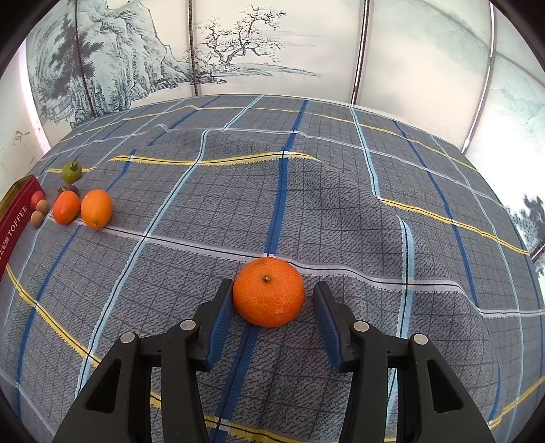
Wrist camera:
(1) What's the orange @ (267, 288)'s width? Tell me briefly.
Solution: The orange @ (267, 288): about 37 mm.
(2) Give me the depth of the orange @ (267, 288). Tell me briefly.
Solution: Its depth is about 100 mm.
